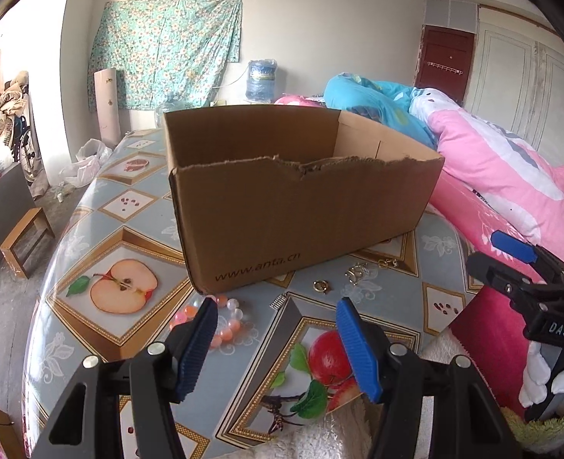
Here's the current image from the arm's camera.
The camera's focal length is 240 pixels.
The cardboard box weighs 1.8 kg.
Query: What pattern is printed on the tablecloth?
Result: Fruit and diamond shapes
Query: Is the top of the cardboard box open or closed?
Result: Open
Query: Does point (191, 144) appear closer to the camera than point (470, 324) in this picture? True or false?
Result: False.
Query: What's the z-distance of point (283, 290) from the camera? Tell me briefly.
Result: The picture puts point (283, 290) at a depth of 20 centimetres.
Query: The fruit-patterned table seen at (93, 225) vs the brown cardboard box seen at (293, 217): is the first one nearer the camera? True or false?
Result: False.
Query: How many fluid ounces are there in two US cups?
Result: There are 16 US fluid ounces in two US cups.
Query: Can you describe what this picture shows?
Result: An open cardboard box stands on a table covered with a fruit-patterned tablecloth, with a beaded bracelet and some small metal rings in front of it, black gripper fingers at the bottom and right edges, and colourful bedding behind.
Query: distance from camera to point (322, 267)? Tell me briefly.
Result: Point (322, 267) lies at roughly 23 centimetres from the camera.
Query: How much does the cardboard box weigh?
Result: The cardboard box weighs 1.8 kg.
